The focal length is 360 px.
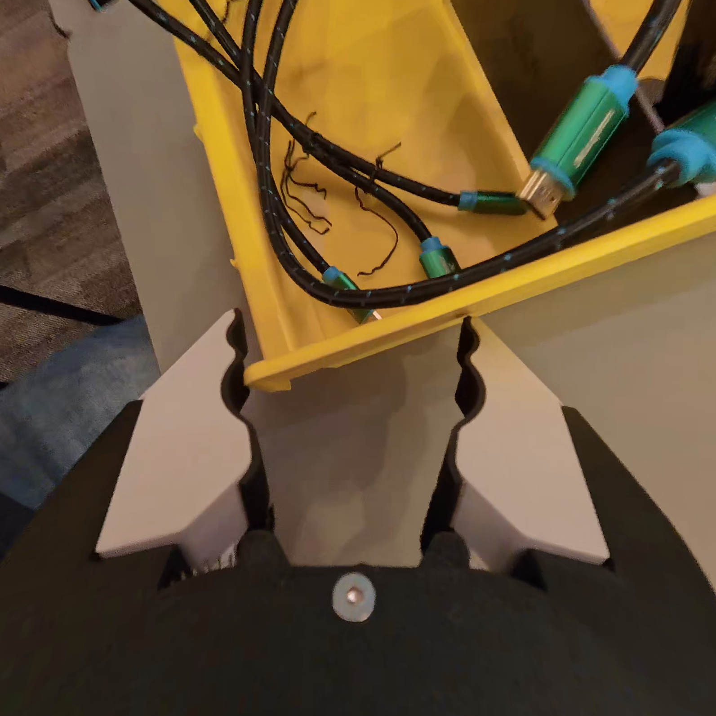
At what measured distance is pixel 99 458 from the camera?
7.3 cm

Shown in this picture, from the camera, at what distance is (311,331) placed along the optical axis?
0.173m

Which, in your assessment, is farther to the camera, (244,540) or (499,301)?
(499,301)

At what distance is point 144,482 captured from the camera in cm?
6.9

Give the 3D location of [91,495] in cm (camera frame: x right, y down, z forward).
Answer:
(-4.9, 2.5, 6.6)

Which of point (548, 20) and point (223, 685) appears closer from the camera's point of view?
point (223, 685)

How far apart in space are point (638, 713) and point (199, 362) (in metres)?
0.103

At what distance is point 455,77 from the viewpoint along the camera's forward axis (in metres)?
0.202

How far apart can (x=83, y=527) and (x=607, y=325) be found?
0.211m

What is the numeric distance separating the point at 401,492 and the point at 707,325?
0.165 m

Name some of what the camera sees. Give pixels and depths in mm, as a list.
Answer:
- bin (388, 57): 210 mm

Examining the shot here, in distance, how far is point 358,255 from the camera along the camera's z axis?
0.199 m

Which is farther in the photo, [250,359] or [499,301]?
[250,359]

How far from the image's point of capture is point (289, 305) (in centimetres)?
15.7

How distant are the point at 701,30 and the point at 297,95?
190 millimetres

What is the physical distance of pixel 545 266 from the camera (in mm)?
99

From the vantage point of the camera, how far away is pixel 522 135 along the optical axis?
0.180 meters

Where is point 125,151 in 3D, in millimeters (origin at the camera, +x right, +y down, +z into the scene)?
(-162, -144, 245)
